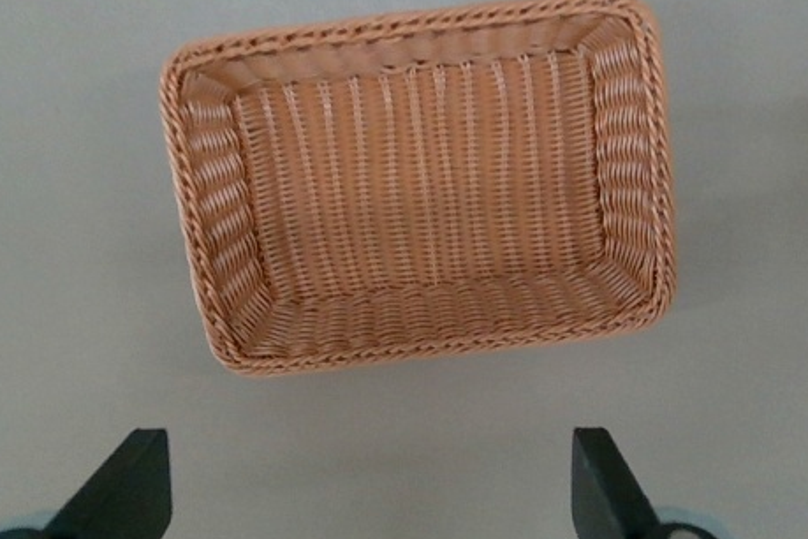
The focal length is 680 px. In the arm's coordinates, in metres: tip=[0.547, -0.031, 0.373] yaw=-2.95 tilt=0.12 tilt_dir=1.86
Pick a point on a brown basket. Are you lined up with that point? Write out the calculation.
Brown basket: at (428, 182)
Spot straight below the gripper: (396, 169)
Error right in the image ≈ 0.025 m
Error up in the image ≈ -0.011 m
Image right, in the arm's axes = (cos(yaw), sin(yaw)) = (cos(-2.95), sin(-2.95)) = (-0.982, -0.190)
Image up, in the arm's axes = (-sin(yaw), cos(yaw)) = (0.190, -0.982)
Move = error right × image right + error up × image up = 0.025 × (-0.982, -0.190) + (-0.011) × (0.190, -0.982) = (-0.027, 0.006) m
Target = tip + move = (0.547, -0.031) + (-0.027, 0.006) = (0.520, -0.025) m
Distance to move = √((-0.027)² + 0.006²) = 0.028 m
Lined up (within 0.02 m)? 0.028 ≥ 0.02, so no
